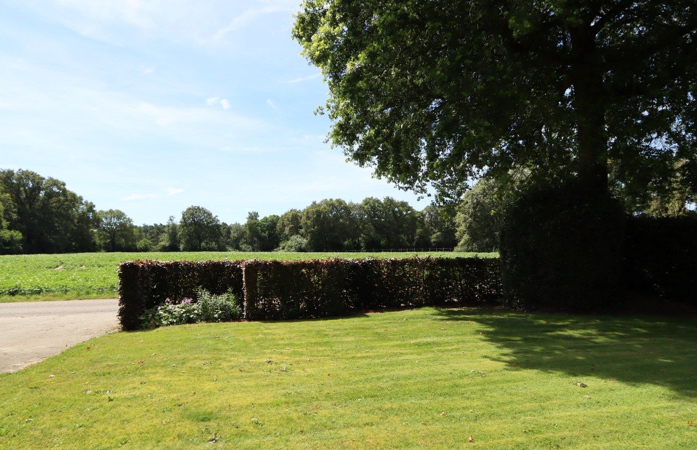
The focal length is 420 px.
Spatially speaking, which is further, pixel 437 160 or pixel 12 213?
pixel 12 213

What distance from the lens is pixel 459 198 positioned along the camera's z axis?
16.3m

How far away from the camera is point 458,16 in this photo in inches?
450

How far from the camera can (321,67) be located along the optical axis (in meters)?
13.7

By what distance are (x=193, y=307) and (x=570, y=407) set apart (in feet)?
33.3

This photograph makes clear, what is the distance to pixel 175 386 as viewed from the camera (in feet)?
19.9

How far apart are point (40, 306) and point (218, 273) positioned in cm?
863

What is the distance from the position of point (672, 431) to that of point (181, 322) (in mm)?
11014

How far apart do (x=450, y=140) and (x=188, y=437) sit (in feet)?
35.2

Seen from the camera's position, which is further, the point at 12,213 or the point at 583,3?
the point at 12,213

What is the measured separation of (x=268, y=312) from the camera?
41.0 ft

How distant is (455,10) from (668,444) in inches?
442

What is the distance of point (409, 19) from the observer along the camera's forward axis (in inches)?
454

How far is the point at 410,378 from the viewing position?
615cm

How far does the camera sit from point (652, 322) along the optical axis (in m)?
10.7

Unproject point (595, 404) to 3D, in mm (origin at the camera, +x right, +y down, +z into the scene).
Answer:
(2948, 2135, 4946)

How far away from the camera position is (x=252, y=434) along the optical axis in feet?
14.6

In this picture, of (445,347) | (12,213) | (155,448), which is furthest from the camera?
(12,213)

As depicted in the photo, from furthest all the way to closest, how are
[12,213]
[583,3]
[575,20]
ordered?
[12,213]
[583,3]
[575,20]

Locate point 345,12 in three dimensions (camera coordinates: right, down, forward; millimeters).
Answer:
(-71, -6307, 12176)

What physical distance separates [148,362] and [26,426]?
266 cm

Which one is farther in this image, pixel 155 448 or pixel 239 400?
pixel 239 400

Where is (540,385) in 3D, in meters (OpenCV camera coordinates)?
(2.65, 2.20, 5.73)
